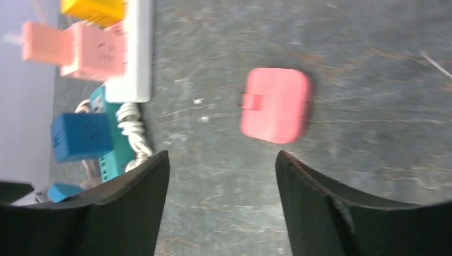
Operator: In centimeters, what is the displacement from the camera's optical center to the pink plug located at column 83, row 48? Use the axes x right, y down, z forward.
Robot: (-17.3, -9.9, 28.0)
